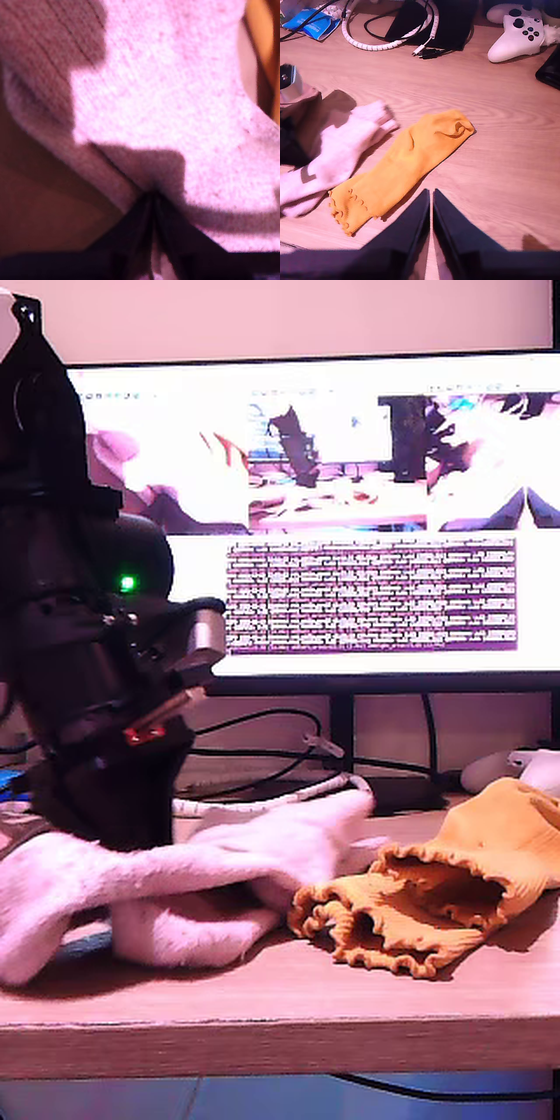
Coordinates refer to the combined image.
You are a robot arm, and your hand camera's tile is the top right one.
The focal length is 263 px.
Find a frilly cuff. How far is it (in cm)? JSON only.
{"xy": [356, 212], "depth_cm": 39.0}
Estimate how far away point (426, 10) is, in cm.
60.9
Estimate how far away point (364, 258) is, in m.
0.055
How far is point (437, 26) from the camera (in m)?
0.582
